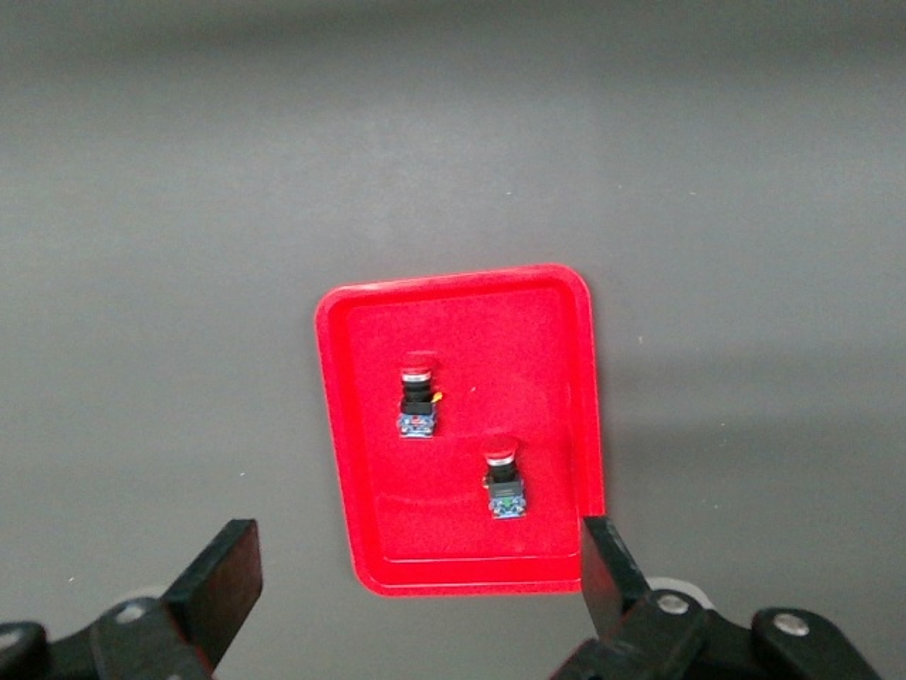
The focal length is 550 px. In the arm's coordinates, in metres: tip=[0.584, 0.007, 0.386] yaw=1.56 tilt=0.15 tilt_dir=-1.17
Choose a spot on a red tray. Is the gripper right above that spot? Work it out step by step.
Red tray: at (504, 333)
Where the gripper would land: (500, 351)
Error right in the image ≈ 0.005 m
Error up in the image ≈ 0.017 m
Image right, in the arm's axes = (cos(yaw), sin(yaw)) = (cos(1.56), sin(1.56)) = (0.011, 1.000)
Image up, in the arm's axes = (-sin(yaw), cos(yaw)) = (-1.000, 0.011)
Move = error right × image right + error up × image up = 0.005 × (0.011, 1.000) + 0.017 × (-1.000, 0.011) = (-0.017, 0.005) m
Goal = tip + move = (0.584, 0.007) + (-0.017, 0.005) = (0.567, 0.012) m
Distance to move = √((-0.017)² + 0.005²) = 0.018 m
Lined up (within 0.02 m)? 0.018 < 0.02, so yes
